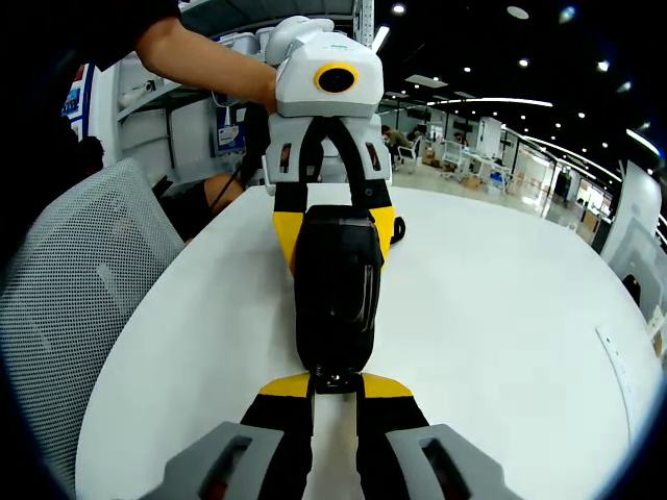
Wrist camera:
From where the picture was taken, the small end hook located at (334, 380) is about 0.117 m away.
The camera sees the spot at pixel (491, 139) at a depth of 3.636 m.
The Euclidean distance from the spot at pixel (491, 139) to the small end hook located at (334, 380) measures 5.948 m.
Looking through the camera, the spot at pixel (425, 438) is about 0.044 m away.
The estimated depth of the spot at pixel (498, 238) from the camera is 0.313 m.
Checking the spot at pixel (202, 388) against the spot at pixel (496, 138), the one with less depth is the spot at pixel (202, 388).
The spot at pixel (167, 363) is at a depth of 0.121 m.
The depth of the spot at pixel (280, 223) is 0.145 m.
